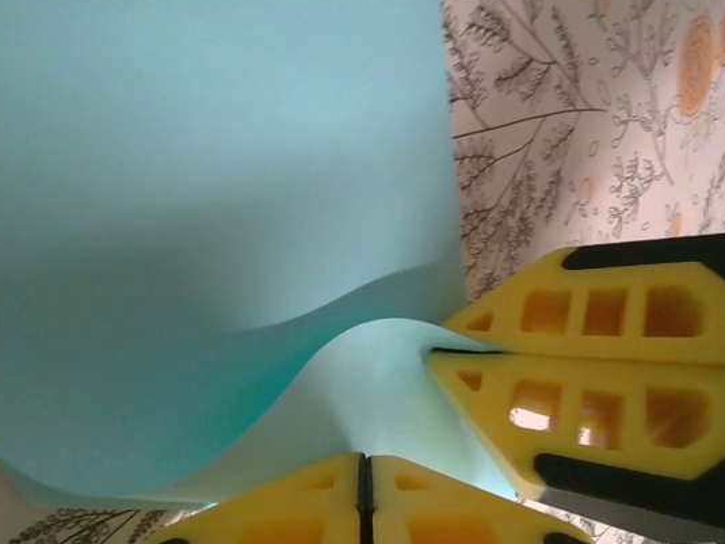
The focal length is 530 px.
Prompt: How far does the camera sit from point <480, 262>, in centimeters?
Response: 13.9 cm

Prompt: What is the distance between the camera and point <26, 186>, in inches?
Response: 2.6 in

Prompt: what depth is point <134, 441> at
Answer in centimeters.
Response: 8.3 cm

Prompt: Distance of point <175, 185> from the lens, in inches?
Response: 3.2 in

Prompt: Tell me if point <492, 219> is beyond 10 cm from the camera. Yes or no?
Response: yes

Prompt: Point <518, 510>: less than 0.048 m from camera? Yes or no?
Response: no

